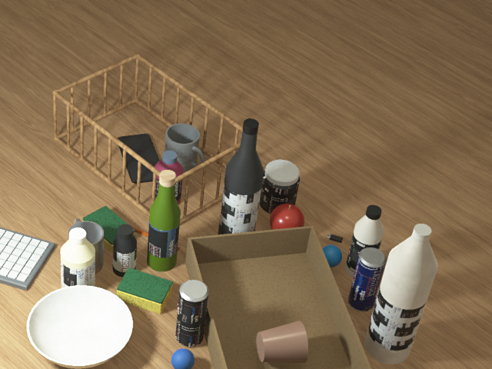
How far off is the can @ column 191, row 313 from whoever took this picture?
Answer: 181 centimeters
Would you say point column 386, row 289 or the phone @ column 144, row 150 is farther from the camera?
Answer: the phone @ column 144, row 150
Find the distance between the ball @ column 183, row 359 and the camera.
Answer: 180 centimeters
